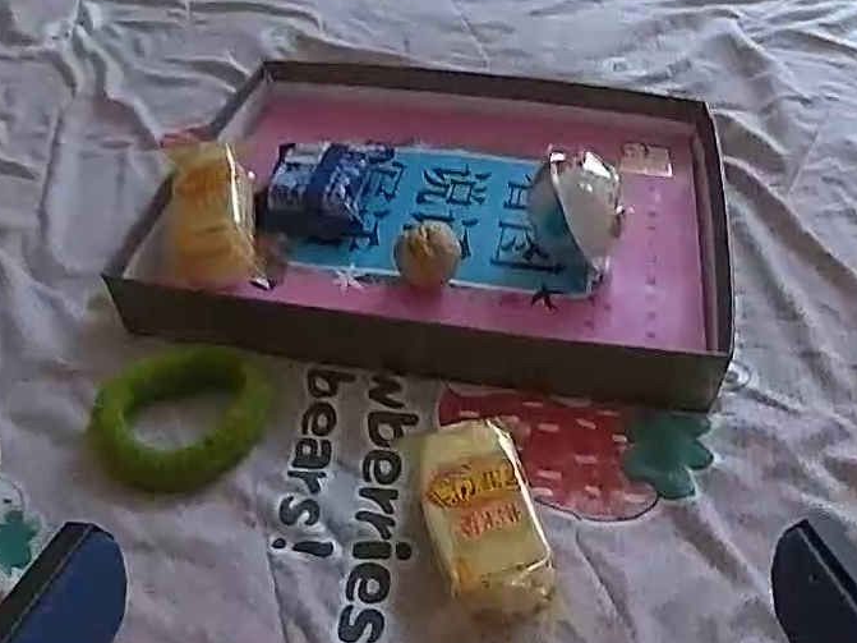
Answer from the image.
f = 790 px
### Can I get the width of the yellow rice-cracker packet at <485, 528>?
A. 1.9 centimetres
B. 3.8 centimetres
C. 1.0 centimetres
B.

